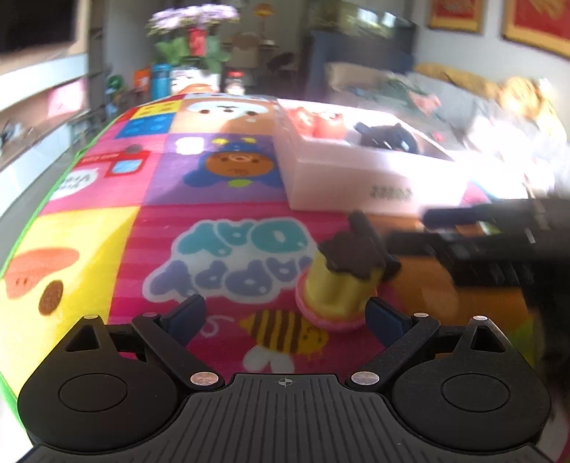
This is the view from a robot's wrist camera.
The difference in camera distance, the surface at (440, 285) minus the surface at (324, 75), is -1.73 meters.
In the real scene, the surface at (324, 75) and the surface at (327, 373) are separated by 2.25 meters, point to point.
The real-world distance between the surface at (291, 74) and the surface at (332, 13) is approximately 1.59 meters.
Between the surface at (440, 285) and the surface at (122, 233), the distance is 0.26 meters.
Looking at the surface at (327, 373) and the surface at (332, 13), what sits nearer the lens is the surface at (327, 373).
